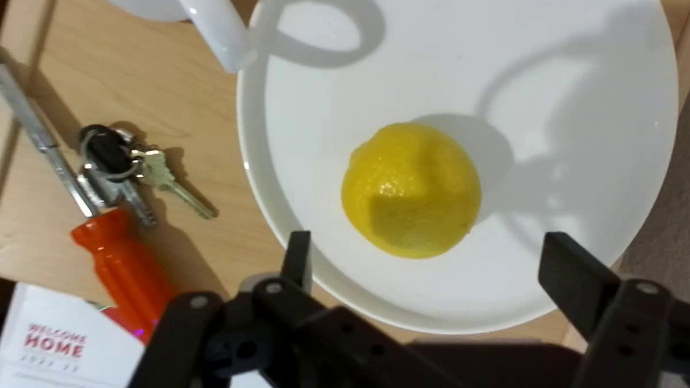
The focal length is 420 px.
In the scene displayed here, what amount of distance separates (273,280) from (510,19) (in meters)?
0.21

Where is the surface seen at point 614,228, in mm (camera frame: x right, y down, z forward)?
(174, 23, 271)

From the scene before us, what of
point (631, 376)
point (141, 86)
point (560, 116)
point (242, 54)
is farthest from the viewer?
point (560, 116)

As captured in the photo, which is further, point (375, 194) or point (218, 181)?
point (218, 181)

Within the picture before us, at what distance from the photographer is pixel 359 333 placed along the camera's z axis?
89mm

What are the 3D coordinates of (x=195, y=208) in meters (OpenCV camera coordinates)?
(-0.084, 0.008, 0.238)

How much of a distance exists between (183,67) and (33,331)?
0.632 feet

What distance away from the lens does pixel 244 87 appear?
8.90 inches

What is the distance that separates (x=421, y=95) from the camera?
0.25m

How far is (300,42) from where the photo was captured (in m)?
0.23

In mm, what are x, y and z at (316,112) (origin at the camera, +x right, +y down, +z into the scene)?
(-16, -46, 240)

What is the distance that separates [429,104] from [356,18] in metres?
0.06

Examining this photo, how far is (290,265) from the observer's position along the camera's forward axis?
128 mm

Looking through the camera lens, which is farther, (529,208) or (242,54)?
(529,208)

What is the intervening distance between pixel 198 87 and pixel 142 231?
3.39 inches

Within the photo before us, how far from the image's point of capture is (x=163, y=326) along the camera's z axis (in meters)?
0.10

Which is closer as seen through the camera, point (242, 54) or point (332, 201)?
point (242, 54)

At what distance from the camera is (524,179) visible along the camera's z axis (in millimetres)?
264

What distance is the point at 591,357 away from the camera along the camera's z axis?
80mm

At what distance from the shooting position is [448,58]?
24.6 centimetres

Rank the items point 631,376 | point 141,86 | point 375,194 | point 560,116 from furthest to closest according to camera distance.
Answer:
point 560,116 > point 141,86 > point 375,194 > point 631,376

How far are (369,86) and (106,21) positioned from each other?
0.464 feet

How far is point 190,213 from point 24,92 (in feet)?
0.33
